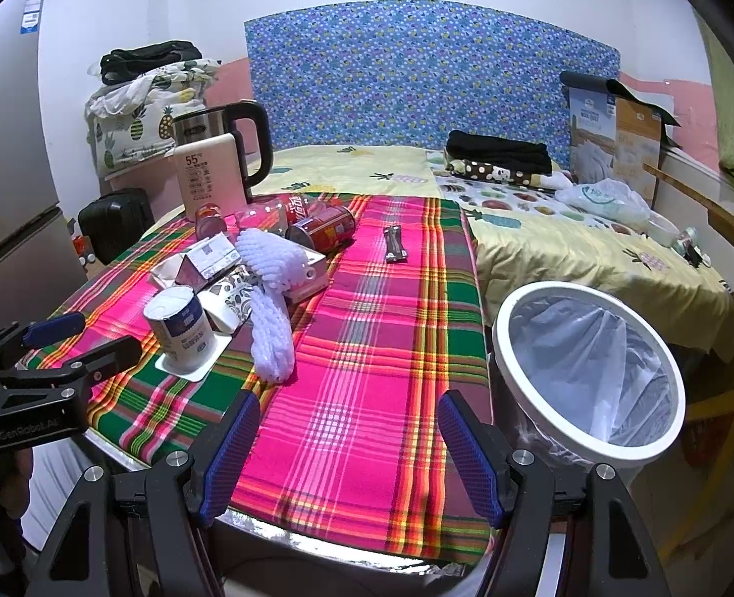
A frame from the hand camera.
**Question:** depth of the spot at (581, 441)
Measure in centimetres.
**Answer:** I'd estimate 16.5 cm.

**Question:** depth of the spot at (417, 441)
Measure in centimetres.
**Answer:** I'd estimate 18.7 cm.

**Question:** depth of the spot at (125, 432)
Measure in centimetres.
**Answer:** I'd estimate 16.9 cm.

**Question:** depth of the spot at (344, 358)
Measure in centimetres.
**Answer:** I'd estimate 24.8 cm.

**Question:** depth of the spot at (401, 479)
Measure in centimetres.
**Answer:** I'd estimate 16.4 cm.

